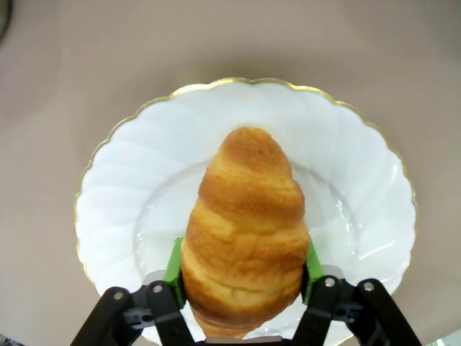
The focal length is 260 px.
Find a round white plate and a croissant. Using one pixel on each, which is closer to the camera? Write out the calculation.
Round white plate: at (137, 196), depth ≈ 13.4 cm
Croissant: at (245, 244), depth ≈ 9.9 cm
Depths: 9.9 < 13.4
Closer: croissant
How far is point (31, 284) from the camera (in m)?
0.196
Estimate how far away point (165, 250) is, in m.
0.148
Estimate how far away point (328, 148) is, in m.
0.117
